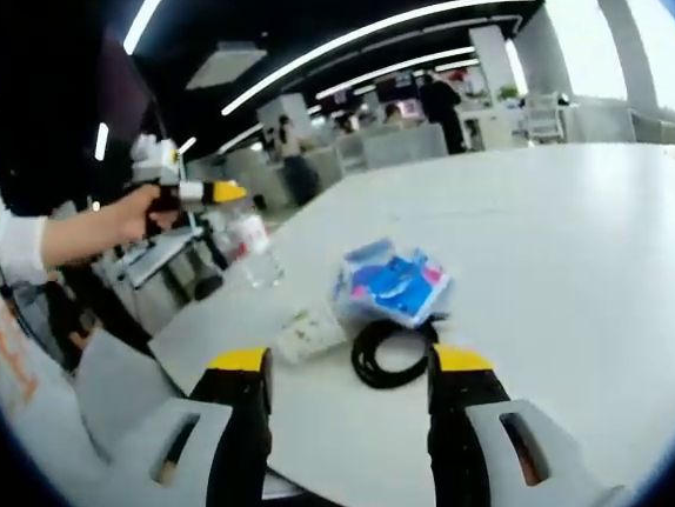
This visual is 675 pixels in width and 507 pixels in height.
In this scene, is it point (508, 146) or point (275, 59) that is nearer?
point (508, 146)

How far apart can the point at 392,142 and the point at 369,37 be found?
4421mm

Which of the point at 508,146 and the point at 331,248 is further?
the point at 508,146

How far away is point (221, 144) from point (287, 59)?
2104 mm

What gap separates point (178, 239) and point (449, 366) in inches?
29.77

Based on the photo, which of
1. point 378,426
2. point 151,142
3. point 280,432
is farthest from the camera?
point 151,142

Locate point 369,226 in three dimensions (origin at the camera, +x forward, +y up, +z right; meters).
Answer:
(0.629, 0.069, 0.082)

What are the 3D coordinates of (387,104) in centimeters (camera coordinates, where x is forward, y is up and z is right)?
(292.6, 203.7, 67.9)

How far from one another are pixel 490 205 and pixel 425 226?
0.173m

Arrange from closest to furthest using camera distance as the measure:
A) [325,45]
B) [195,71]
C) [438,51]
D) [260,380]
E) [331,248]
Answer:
1. [260,380]
2. [331,248]
3. [195,71]
4. [325,45]
5. [438,51]

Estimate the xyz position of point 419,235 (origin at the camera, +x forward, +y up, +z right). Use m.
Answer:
(0.501, 0.036, 0.171)

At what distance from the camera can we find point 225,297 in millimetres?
567

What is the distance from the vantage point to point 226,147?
4299 millimetres

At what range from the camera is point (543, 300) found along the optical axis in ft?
0.777

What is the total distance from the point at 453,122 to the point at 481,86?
335.4 centimetres

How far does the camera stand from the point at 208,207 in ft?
1.049

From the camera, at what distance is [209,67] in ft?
7.366

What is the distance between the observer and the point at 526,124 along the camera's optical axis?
213.8cm

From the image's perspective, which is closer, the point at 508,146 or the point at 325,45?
the point at 508,146

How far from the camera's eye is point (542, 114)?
187.7 centimetres

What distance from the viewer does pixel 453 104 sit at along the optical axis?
215.5cm

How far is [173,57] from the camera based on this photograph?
176.0 centimetres

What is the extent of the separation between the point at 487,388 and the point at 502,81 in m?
6.083
